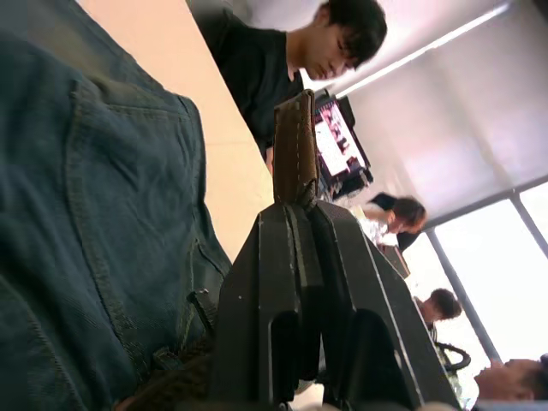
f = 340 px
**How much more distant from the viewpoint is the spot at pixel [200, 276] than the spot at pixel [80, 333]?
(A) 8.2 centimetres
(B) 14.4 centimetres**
B

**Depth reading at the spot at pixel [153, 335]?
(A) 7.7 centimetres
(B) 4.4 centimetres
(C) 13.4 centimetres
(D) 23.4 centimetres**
D

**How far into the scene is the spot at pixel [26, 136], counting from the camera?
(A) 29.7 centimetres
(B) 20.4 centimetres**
B

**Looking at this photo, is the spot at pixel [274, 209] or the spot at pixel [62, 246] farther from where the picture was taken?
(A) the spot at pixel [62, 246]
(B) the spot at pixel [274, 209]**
A

